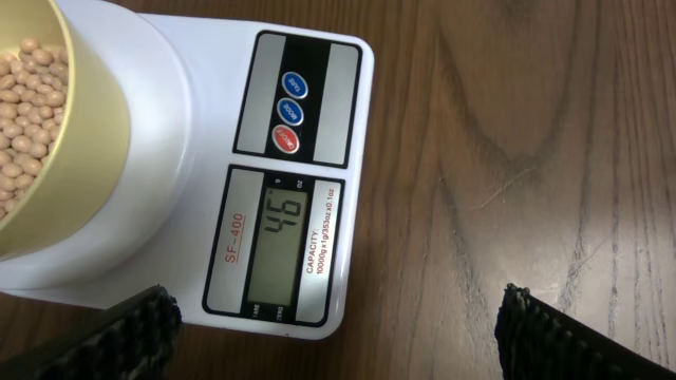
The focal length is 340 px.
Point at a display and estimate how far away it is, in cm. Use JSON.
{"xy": [285, 202], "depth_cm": 16.1}
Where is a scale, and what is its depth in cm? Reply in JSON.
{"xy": [222, 225], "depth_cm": 15.8}
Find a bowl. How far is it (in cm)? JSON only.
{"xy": [71, 189], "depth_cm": 11.5}
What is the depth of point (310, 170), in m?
0.17
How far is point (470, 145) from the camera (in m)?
0.18
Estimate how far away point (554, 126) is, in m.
0.18
